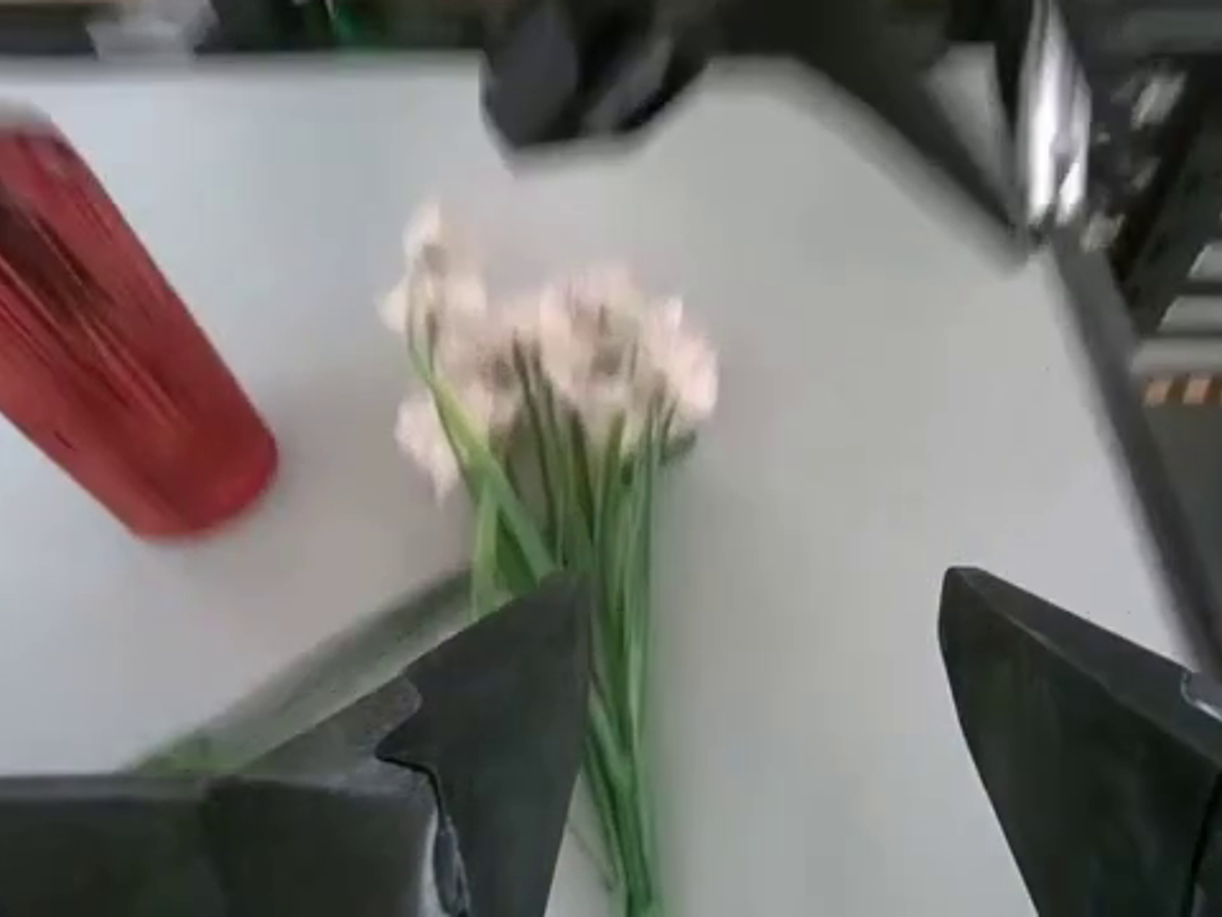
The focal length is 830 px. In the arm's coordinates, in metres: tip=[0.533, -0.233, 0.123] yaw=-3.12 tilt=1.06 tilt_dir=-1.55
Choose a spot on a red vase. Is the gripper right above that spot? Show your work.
Red vase: at (47, 306)
Going straight down, the gripper lands at: (734, 858)
Gap right in the picture: about -0.162 m
Gap up in the picture: about 0.097 m
Picture right, in the arm's axes = (cos(yaw), sin(yaw)) = (cos(-3.12), sin(-3.12)) = (-1.000, -0.022)
Picture up, in the arm's axes = (-sin(yaw), cos(yaw)) = (0.022, -1.000)
Move = gap right * picture right + gap up * picture up = -0.162 * (-1.000, -0.022) + 0.097 * (0.022, -1.000) = (0.164, -0.093) m
Target = tip + move = (0.533, -0.233) + (0.164, -0.093) = (0.697, -0.326) m
Distance to move = sqrt(0.164^2 + (-0.093)^2) = 0.189 m
Lined up (within 0.02 m)? 0.189 >= 0.02, so no
